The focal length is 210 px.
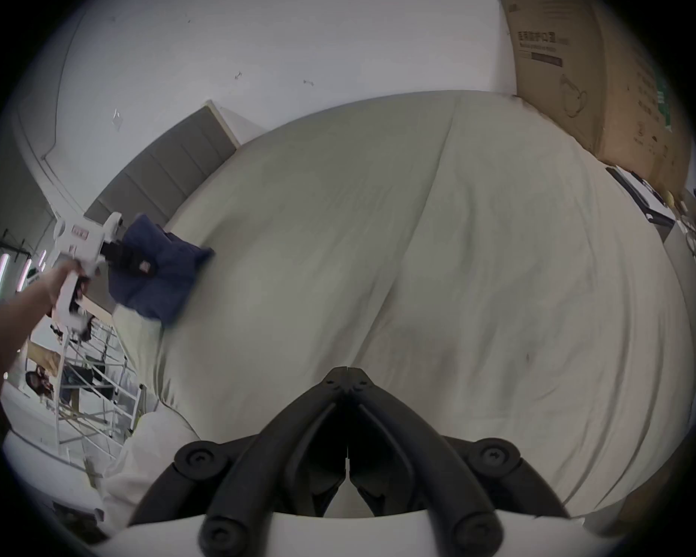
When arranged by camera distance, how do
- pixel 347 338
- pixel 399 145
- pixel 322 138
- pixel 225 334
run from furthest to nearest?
pixel 322 138
pixel 399 145
pixel 225 334
pixel 347 338

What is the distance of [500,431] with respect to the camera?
0.102 metres

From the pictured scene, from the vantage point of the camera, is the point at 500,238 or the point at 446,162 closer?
the point at 500,238

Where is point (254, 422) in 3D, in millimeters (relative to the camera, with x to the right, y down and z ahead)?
(-90, 138, 161)

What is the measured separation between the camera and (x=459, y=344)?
148 mm

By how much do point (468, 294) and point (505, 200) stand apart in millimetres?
148

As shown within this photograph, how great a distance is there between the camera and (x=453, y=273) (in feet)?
0.595

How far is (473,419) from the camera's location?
11.5 centimetres

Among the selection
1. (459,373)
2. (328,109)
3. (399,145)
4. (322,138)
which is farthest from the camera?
(328,109)

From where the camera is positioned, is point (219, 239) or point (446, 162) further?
point (219, 239)

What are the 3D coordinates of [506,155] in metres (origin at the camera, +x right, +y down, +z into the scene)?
(0.265, -0.205, 0.252)

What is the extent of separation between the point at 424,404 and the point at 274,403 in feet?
0.427

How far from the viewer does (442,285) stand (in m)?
0.179

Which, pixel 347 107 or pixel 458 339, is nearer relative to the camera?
pixel 458 339

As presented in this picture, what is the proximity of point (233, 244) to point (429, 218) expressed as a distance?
306mm

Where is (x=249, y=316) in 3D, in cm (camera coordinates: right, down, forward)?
(-11.6, 4.4, 23.2)

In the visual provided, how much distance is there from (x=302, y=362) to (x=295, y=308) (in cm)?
5.9

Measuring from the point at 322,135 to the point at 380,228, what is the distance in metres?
0.470

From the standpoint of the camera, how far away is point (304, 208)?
31.1cm

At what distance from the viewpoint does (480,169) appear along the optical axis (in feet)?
0.816

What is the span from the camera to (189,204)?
2.185 ft

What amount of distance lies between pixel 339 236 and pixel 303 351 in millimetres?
139

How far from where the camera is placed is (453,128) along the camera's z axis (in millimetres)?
343
